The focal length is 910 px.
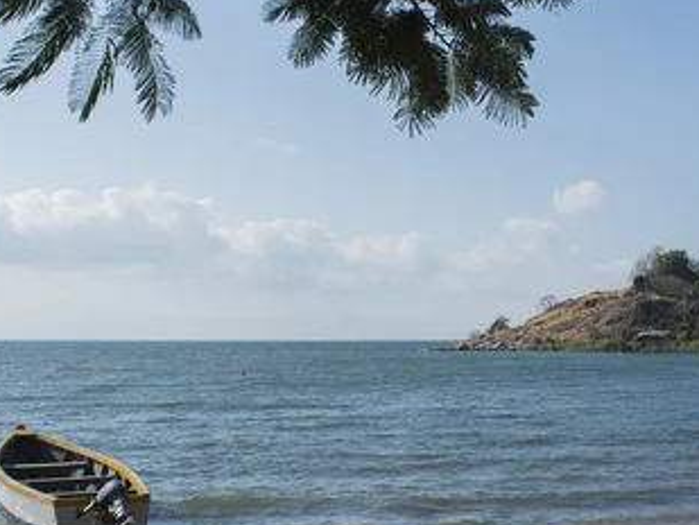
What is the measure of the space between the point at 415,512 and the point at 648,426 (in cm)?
1598

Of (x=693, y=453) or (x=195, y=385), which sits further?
(x=195, y=385)

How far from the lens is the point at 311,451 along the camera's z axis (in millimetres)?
23705

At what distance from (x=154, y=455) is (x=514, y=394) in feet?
82.2

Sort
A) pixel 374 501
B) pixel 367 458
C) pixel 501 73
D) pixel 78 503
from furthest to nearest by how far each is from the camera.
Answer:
pixel 367 458, pixel 374 501, pixel 78 503, pixel 501 73

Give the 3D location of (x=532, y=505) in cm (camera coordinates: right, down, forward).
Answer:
(326, 430, 1636)

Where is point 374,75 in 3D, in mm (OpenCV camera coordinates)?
(65, -490, 2355)

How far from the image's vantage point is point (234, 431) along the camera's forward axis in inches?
1130

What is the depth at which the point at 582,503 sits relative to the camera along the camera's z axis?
1654 cm

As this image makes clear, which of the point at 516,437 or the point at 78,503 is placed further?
the point at 516,437

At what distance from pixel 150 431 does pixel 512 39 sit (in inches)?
1129

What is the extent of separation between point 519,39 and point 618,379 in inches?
2349

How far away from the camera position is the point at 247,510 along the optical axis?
16409mm

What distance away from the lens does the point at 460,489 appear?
1774 cm

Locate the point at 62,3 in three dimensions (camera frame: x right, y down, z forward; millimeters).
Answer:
(-674, -608, 2104)

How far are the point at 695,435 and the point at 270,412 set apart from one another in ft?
50.9

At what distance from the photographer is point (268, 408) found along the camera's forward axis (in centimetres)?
3694

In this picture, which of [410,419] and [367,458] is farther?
[410,419]

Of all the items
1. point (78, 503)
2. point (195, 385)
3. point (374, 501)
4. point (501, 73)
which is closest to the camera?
point (501, 73)

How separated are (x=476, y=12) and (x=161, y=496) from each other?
16.7 meters

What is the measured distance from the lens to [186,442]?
85.7 feet

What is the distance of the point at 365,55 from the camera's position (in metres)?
2.34

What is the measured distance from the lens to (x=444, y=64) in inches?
91.0
